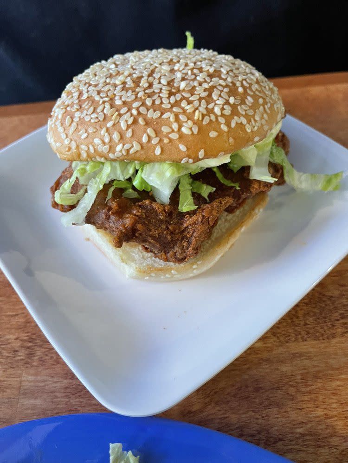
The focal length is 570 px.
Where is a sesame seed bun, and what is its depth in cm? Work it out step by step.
Pixel: (164, 108)
Edges: (49, 119), (279, 96)
Apparent size = √((279 - 49)² + (119 - 96)²) = 231 px
True size ≈ 10.6 cm
Depth = focal length · true size / apparent size = 570 · 10.6 / 231 = 26.2 cm
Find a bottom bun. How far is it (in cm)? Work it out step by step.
Pixel: (187, 269)
Edges: (113, 263), (265, 205)
Apparent size = √((265 - 113)² + (263 - 205)²) = 163 px
True size ≈ 8.0 cm
Depth = focal length · true size / apparent size = 570 · 8.0 / 163 = 28.0 cm
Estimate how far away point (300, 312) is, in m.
0.27
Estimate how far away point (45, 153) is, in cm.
35.7
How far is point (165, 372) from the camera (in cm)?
24.3
